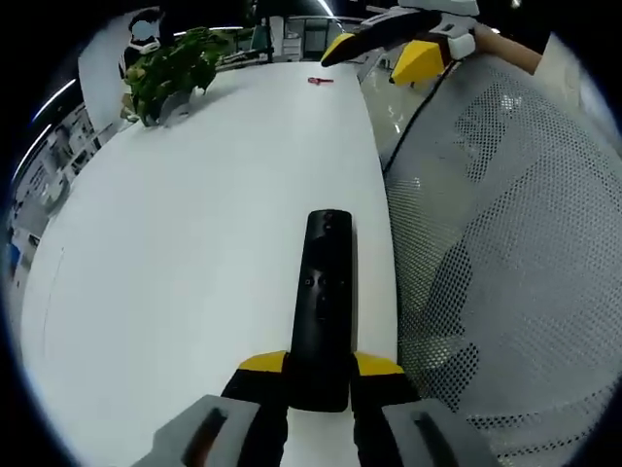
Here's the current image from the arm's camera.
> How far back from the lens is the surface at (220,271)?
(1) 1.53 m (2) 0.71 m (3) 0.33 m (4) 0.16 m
4
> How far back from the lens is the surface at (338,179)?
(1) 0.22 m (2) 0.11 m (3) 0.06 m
1
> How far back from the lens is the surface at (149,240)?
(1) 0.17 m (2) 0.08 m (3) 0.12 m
1
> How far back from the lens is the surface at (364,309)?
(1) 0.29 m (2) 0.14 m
2
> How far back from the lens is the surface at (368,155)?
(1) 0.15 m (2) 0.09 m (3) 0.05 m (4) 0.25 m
4
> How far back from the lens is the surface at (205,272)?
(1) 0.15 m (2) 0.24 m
1
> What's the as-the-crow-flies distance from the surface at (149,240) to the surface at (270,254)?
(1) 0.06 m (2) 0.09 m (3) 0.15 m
3
